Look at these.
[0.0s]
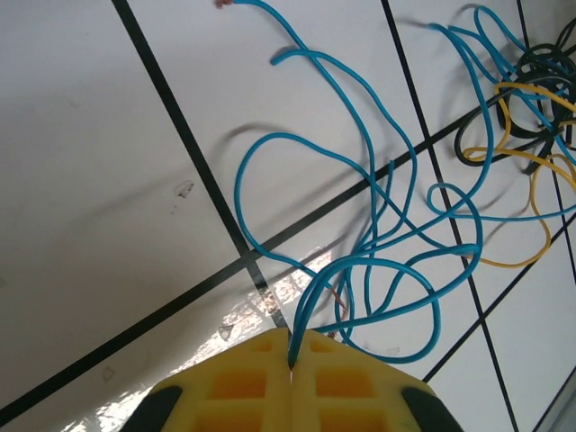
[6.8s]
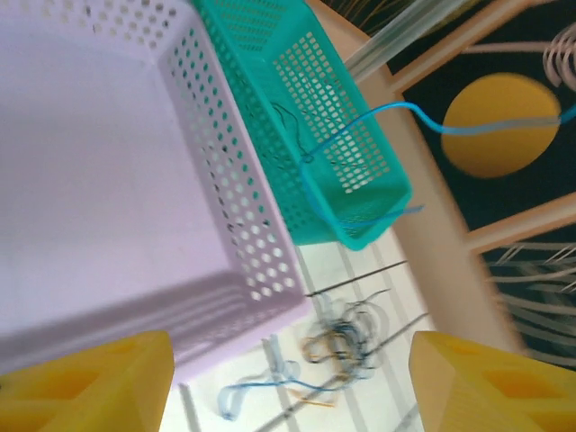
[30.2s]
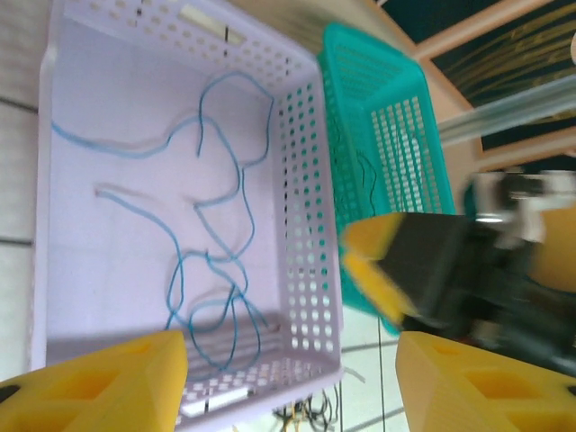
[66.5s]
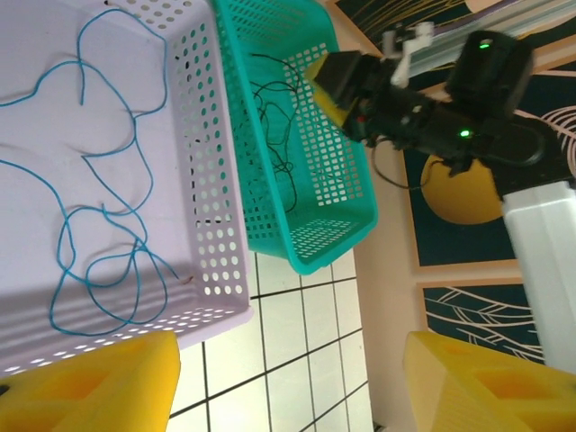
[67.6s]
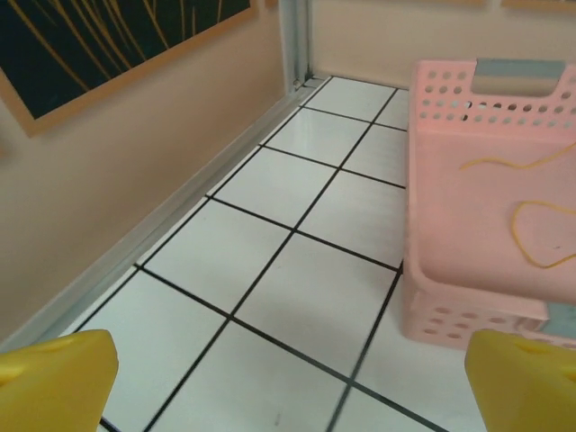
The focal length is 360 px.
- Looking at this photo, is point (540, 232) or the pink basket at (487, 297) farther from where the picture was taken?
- Point (540, 232).
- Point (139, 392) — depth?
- Roughly 23.8 cm.
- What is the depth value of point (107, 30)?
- Roughly 31.3 cm.
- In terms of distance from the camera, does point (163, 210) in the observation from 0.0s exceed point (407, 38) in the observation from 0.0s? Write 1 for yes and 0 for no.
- 0
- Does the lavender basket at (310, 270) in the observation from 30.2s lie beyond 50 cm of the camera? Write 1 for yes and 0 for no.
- 0
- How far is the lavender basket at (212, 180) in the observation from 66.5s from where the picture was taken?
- Roughly 37.6 cm.
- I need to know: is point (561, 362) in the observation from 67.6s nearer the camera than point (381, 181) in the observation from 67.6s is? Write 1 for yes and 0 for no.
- 1
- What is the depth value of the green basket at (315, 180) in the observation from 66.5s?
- Roughly 60.7 cm.
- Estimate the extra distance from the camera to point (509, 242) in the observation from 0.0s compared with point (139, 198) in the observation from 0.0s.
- Roughly 9.7 cm.
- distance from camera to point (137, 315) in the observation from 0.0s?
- Roughly 10.3 cm.
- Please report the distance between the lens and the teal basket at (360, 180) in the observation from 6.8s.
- Roughly 57.4 cm.
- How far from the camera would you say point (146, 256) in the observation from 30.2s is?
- Roughly 30.3 cm.
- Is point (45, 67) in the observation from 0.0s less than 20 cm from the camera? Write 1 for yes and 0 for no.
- 1
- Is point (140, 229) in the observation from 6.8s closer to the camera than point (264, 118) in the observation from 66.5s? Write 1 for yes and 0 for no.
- 1
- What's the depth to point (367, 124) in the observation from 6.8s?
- Roughly 55.0 cm.
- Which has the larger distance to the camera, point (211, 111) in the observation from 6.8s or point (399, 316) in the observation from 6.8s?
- Point (399, 316) in the observation from 6.8s.
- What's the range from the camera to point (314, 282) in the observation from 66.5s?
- Roughly 59.5 cm.
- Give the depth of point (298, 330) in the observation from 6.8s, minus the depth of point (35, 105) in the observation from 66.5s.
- 11.1 cm.
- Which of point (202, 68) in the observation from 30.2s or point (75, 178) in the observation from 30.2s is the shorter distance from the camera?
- Point (75, 178) in the observation from 30.2s.
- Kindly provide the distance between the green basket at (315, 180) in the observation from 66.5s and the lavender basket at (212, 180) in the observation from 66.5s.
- Roughly 26.5 cm.
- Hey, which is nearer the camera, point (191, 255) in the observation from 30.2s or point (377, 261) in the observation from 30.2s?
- Point (377, 261) in the observation from 30.2s.
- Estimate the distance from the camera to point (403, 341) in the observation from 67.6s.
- Roughly 24.9 cm.
